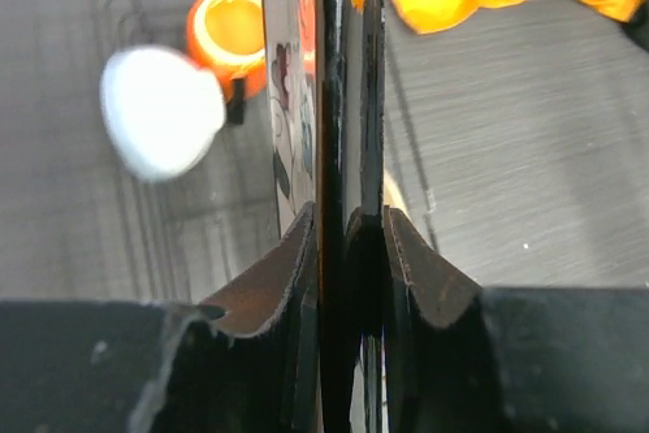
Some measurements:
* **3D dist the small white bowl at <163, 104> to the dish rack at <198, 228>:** 154 mm.
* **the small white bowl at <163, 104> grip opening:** 95 mm.
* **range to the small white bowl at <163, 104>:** 404 mm.
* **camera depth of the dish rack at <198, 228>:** 506 mm.
